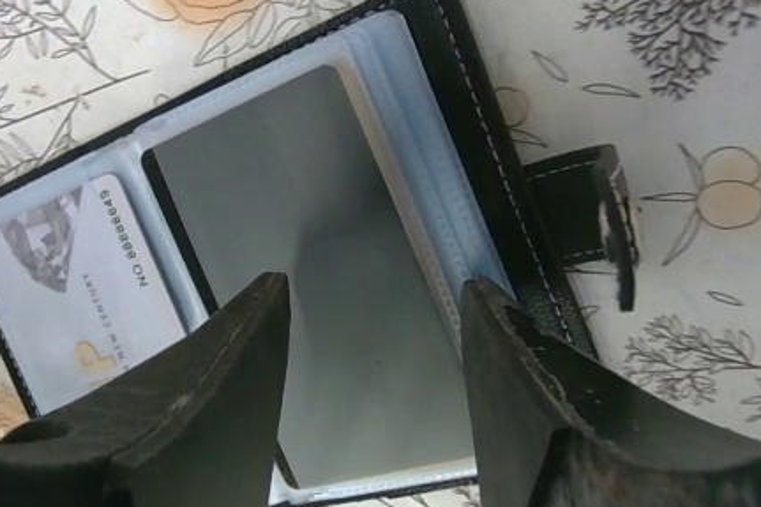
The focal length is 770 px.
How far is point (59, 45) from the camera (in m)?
0.190
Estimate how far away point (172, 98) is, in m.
0.179
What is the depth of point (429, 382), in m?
0.161
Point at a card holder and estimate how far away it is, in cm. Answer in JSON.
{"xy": [325, 168], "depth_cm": 15.8}
